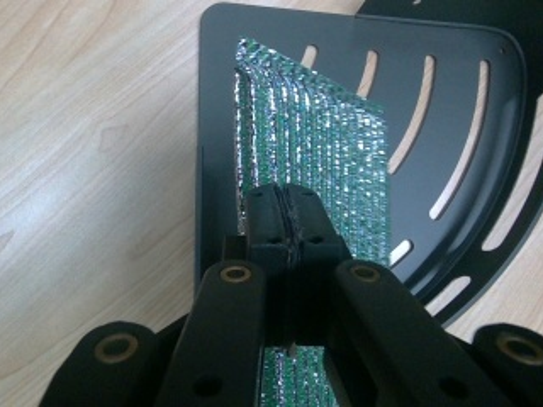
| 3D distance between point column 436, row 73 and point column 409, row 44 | 26 millimetres. |
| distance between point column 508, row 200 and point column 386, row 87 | 103 millimetres. |
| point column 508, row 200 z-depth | 238 millimetres. |
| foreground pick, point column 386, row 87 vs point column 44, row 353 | Point column 44, row 353. |
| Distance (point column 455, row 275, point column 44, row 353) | 233 millimetres. |
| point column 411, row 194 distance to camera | 236 millimetres. |
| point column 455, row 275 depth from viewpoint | 225 millimetres. |
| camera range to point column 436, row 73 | 249 millimetres. |
